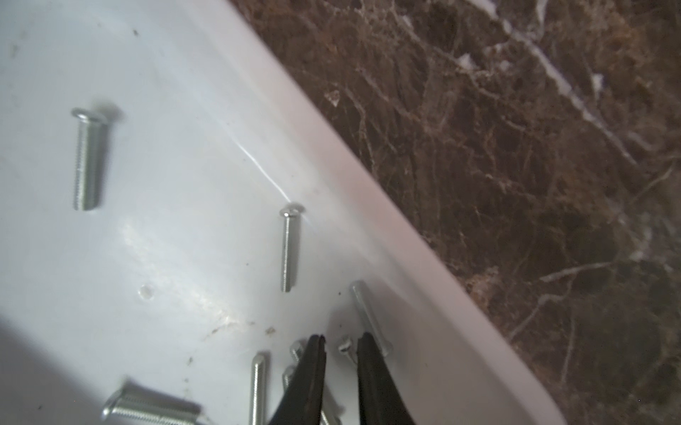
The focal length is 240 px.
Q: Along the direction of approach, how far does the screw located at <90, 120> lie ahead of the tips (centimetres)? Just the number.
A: 2.7
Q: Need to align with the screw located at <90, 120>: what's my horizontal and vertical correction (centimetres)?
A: 9.0 left; 7.8 up
